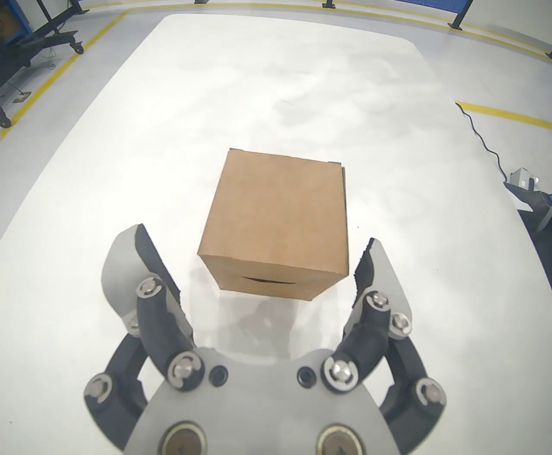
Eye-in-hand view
**How long would a straight line from the surface at column 428, row 175 to the surface at column 409, row 177 be (inches)? Digits only.**
1.2

**Compute the depth of the surface at column 390, row 23 in camera coordinates. In inches, please. Digits only.**
76.4

**I need to know if the surface at column 409, row 177 is closer than 5 inches to the camera.**
nope

**When you look at this picture and think about how far things are from the camera, which would you say is nearer, the surface at column 393, row 126 or the surface at column 52, row 359?**
surface at column 52, row 359

**The surface at column 189, row 45 is how far from the camera (inches)? Digits only.**
14.8

